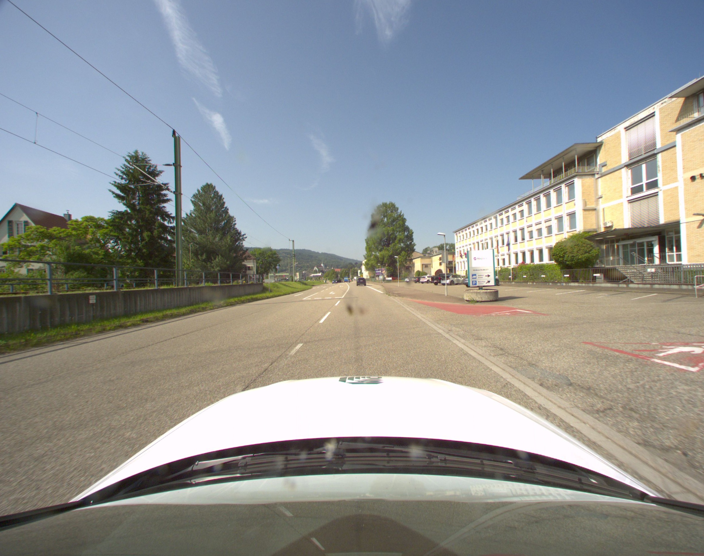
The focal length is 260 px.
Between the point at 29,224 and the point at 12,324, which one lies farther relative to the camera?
the point at 29,224

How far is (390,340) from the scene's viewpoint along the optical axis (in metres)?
6.46

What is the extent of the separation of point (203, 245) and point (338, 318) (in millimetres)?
56350

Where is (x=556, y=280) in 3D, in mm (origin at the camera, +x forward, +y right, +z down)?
(28786, 21759, 432)

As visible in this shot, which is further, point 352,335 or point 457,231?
point 457,231

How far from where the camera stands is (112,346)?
6.44m

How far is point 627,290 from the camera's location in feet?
54.4

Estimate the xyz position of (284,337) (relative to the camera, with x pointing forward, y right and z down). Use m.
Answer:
(7.08, -1.94, 1.61)

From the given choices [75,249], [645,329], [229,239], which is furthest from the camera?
[229,239]

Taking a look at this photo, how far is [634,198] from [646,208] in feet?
4.76

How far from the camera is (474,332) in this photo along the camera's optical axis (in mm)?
7100

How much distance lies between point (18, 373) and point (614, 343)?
11118 mm

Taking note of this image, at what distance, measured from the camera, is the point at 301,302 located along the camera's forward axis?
1832cm

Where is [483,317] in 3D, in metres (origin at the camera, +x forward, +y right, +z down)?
(9.26, 4.47, 1.43)

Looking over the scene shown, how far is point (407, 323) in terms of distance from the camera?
8.93 metres

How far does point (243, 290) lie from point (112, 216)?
21.8m

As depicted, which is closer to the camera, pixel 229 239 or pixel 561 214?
pixel 561 214

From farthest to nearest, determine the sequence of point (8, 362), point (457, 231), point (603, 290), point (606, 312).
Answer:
point (457, 231) → point (603, 290) → point (606, 312) → point (8, 362)

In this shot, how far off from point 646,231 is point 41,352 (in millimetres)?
38165

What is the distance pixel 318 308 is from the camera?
13.8 m

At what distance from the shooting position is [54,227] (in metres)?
34.2

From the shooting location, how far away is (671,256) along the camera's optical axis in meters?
22.3

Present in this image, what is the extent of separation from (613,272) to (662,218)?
559 centimetres
